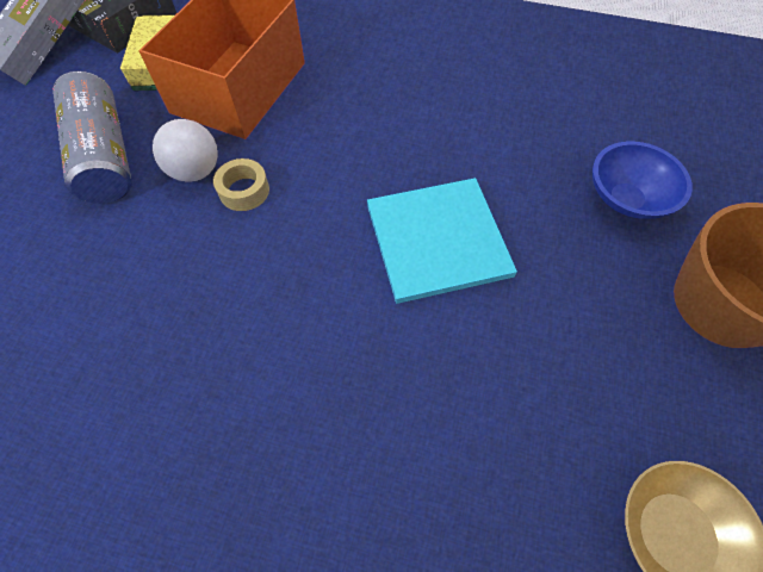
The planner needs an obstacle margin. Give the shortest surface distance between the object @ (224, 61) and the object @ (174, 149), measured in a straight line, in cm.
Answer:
2.9
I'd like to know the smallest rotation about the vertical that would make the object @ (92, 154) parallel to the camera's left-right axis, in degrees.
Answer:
68
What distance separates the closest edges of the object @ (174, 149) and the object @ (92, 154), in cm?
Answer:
2.6
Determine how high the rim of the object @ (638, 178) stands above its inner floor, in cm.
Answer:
2.8
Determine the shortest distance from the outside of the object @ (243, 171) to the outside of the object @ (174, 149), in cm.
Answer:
0.6
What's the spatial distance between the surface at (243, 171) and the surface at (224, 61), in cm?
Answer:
18.0
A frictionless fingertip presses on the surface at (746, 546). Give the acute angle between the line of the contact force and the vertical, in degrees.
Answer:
49
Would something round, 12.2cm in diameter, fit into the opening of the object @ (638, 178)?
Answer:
No.
